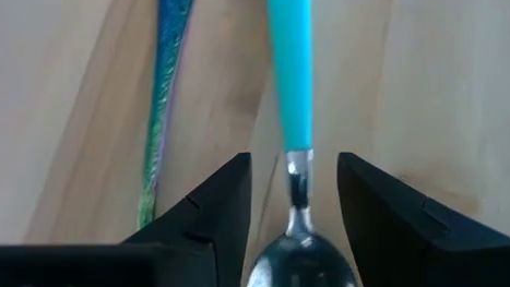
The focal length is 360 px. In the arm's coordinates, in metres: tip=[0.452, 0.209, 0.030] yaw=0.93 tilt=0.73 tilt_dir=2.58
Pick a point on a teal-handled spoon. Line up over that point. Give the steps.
Teal-handled spoon: at (291, 102)
Going straight down, the gripper lands at: (303, 180)
Error right in the image ≈ -0.003 m
Error up in the image ≈ 0.026 m
Image right, in the arm's axes = (cos(yaw), sin(yaw)) = (cos(0.93), sin(0.93)) = (0.598, 0.802)
Image up, in the arm's axes = (-sin(yaw), cos(yaw)) = (-0.802, 0.598)
Move = error right × image right + error up × image up = -0.003 × (0.598, 0.802) + 0.026 × (-0.802, 0.598) = (-0.023, 0.013) m
New position = tip + move = (0.452, 0.209) + (-0.023, 0.013) = (0.429, 0.222) m
Distance to move = √((-0.023)² + 0.013²) = 0.026 m
Lined up already (within 0.02 m)? 0.026 ≥ 0.02, so no
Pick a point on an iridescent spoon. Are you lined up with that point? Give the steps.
Iridescent spoon: at (164, 82)
Going straight down, the gripper lands at: (303, 180)
Error right in the image ≈ -0.052 m
Error up in the image ≈ 0.038 m
Image right, in the arm's axes = (cos(yaw), sin(yaw)) = (cos(0.93), sin(0.93)) = (0.598, 0.802)
Image up, in the arm's axes = (-sin(yaw), cos(yaw)) = (-0.802, 0.598)
Move = error right × image right + error up × image up = -0.052 × (0.598, 0.802) + 0.038 × (-0.802, 0.598) = (-0.062, -0.019) m
New position = tip + move = (0.452, 0.209) + (-0.062, -0.019) = (0.390, 0.190) m
Distance to move = √((-0.062)² + (-0.019)²) = 0.065 m
Lined up (within 0.02 m)? 0.065 ≥ 0.02, so no
